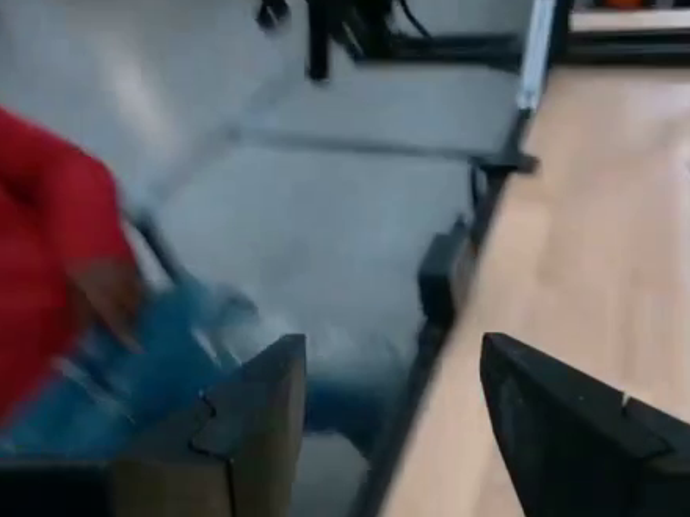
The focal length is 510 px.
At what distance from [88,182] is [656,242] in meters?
0.64

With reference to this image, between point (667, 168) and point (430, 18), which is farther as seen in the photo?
point (430, 18)

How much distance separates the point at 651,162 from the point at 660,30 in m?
0.25

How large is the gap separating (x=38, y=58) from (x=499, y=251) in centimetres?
419.3

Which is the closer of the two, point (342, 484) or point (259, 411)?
point (259, 411)

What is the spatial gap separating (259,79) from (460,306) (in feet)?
9.09

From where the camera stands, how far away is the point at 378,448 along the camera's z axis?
1.023ft

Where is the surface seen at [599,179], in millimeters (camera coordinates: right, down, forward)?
(230, -71, 461)

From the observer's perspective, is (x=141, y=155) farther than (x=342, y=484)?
Yes

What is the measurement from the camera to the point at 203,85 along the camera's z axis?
9.626ft

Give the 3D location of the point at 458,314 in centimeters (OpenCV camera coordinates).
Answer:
(8.3, 4.1, 37.2)

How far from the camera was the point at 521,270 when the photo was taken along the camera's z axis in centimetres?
39.8

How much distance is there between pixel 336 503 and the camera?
29.3cm

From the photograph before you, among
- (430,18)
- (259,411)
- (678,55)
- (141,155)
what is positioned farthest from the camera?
(141,155)

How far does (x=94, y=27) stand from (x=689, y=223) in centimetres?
453.0

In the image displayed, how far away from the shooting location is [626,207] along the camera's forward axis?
42.7 cm

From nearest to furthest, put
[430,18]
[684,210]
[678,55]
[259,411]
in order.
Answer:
1. [259,411]
2. [684,210]
3. [678,55]
4. [430,18]

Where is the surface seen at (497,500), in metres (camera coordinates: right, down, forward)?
(0.083, 0.132, 0.275)

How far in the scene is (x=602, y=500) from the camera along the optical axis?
65 millimetres

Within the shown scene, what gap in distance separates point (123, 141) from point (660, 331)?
2714mm

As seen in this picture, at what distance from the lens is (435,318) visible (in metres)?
0.38

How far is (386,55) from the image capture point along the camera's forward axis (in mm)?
743

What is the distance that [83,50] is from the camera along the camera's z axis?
3.64 meters
